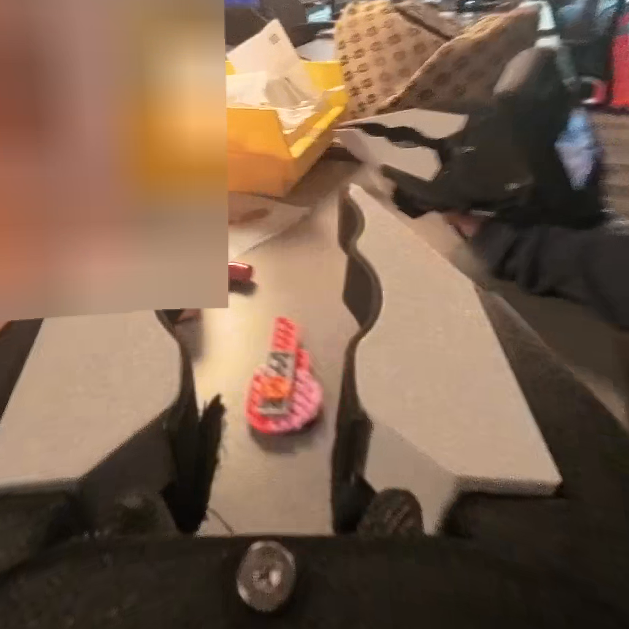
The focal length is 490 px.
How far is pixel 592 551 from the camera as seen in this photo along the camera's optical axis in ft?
0.210

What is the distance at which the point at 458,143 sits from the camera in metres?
0.368

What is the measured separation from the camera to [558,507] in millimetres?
68

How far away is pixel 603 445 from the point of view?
0.074 metres

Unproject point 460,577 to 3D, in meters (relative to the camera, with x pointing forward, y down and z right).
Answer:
(0.056, 0.025, 0.014)

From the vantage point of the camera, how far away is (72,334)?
0.082m

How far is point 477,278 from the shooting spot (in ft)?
1.303

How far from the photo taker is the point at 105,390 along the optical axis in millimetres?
74

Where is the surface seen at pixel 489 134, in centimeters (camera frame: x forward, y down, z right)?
(34.2, -13.1, 12.2)

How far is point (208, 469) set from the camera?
25.5cm

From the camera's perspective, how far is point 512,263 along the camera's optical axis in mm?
377
